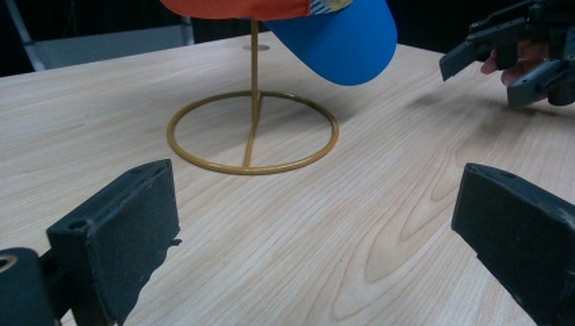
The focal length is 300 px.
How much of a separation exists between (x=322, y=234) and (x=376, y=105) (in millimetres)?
213

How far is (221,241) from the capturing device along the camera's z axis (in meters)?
0.170

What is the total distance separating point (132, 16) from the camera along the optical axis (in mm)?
1733

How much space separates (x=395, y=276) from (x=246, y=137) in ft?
0.550

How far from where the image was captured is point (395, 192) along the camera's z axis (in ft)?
0.699

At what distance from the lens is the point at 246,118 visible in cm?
29.9

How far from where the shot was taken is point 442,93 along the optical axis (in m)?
0.381

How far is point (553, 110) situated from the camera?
34.7cm

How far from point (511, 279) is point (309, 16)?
0.209 metres

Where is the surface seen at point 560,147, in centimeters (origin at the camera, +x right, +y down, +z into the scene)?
(25.7, -1.5, 27.5)

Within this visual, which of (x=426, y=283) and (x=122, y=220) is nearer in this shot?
(x=122, y=220)

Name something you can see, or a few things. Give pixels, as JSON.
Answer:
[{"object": "wire stand", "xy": [252, 132]}]

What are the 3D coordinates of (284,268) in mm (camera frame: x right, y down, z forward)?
(-2, 56, 157)

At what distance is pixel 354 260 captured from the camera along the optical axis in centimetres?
16.3

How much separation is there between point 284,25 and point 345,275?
0.576 ft

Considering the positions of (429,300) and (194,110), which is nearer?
(429,300)

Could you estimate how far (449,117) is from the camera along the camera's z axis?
0.320 m

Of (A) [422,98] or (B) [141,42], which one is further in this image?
(B) [141,42]
